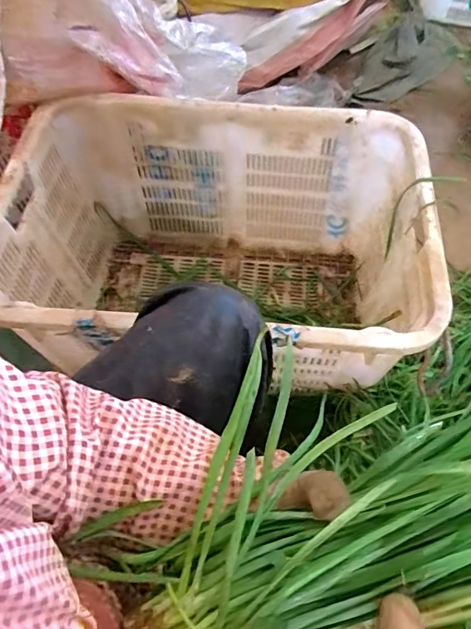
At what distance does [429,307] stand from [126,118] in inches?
23.65

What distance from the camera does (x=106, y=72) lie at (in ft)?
2.52

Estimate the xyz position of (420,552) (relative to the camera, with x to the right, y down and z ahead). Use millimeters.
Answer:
(110, 141, 253)

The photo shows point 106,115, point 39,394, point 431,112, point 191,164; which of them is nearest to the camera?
point 39,394

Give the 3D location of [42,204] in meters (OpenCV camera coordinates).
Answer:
(-0.314, -0.181, 0.763)

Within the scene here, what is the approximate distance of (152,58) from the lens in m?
0.81

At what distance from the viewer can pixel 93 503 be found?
12.98 inches

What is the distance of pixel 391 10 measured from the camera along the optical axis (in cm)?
145.9

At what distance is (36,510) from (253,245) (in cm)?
82.5

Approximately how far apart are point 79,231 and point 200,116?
1.084 ft

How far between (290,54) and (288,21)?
82 millimetres

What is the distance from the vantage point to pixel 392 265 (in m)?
0.78

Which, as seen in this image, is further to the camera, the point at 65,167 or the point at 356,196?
the point at 356,196

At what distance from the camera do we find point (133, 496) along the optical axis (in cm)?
33.8

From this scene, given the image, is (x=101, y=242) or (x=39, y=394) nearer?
(x=39, y=394)

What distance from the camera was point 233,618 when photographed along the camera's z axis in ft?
0.89

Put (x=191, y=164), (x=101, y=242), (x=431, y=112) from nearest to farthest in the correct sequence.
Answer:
(x=191, y=164) → (x=101, y=242) → (x=431, y=112)

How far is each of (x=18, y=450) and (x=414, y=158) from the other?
72.6 centimetres

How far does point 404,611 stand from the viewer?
0.22 m

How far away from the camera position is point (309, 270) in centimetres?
100.5

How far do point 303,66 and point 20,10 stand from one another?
0.74 m

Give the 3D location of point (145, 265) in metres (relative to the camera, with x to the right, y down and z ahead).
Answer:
(-0.197, -0.108, 1.018)

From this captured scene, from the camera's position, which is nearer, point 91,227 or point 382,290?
point 382,290
